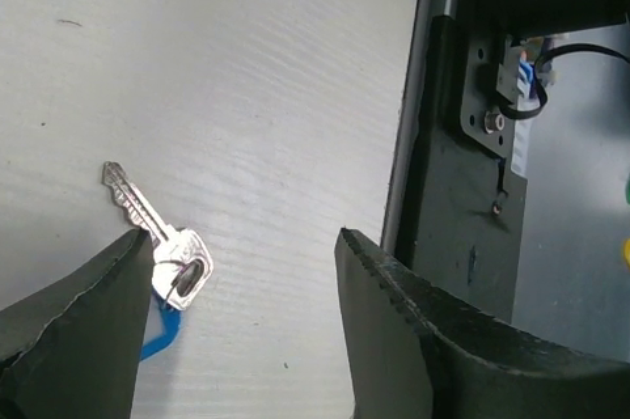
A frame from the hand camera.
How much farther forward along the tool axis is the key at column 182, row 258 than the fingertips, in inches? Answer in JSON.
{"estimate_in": 0.6}
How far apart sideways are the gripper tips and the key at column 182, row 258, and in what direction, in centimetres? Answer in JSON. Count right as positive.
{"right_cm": -2.1}
